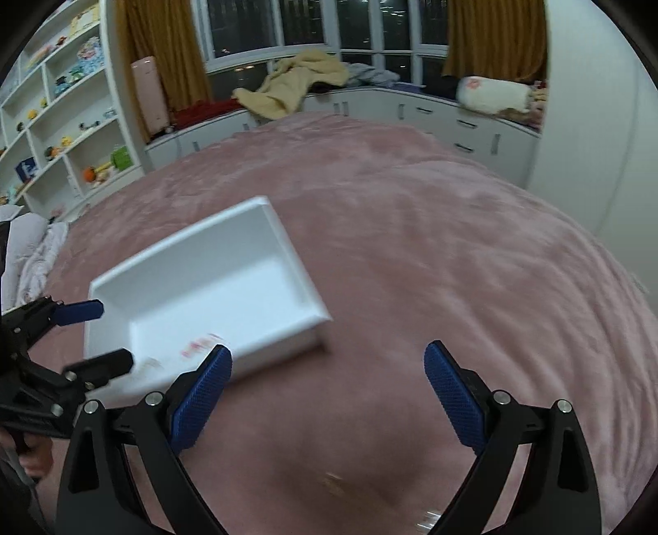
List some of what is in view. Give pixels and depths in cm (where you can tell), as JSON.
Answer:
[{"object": "yellow blanket", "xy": [296, 87], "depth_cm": 140.7}, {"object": "rolled pillow", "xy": [494, 95], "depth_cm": 88.5}, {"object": "box", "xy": [288, 247]}, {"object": "windows", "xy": [396, 29]}]

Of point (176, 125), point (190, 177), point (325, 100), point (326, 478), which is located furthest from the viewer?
point (325, 100)

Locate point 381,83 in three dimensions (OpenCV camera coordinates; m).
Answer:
(0.420, -1.539, 1.587)

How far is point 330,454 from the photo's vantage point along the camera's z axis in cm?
20.0

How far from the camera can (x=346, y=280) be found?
0.34 metres

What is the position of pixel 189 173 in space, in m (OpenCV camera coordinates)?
(-0.492, -0.354, 0.738)

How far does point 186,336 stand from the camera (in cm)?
30.1

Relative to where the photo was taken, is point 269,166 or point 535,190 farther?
point 535,190

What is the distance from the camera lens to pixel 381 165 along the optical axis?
21.54 inches

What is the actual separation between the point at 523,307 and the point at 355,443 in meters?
0.28

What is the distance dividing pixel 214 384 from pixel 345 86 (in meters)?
2.14

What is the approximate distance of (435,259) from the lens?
1.158ft

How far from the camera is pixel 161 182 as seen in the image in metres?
0.74

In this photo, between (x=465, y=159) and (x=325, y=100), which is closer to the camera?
(x=465, y=159)

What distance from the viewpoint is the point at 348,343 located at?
28.2 centimetres

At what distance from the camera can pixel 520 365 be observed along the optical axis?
0.730 ft

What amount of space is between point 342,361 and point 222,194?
40.4 cm

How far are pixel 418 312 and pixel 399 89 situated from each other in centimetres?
192.1
